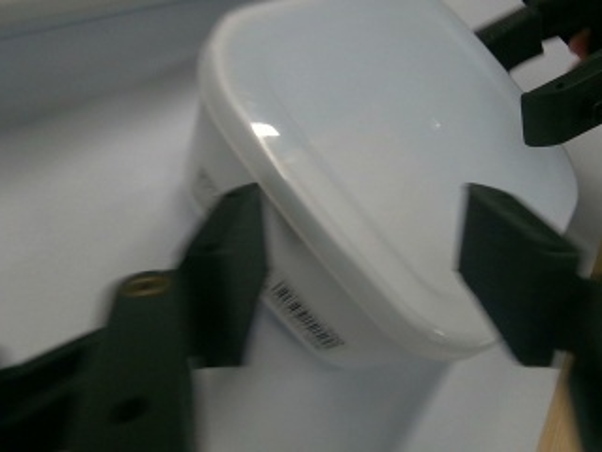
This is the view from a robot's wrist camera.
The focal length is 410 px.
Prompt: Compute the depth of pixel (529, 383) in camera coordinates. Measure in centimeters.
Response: 17.7 centimeters

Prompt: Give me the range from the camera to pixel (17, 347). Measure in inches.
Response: 4.7 inches

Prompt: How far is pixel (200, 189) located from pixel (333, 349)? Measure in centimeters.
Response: 7.1 centimeters

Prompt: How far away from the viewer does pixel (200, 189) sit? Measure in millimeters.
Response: 146 millimeters

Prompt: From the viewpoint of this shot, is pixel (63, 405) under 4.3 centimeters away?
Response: no

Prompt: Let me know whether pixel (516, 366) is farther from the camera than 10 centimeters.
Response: yes

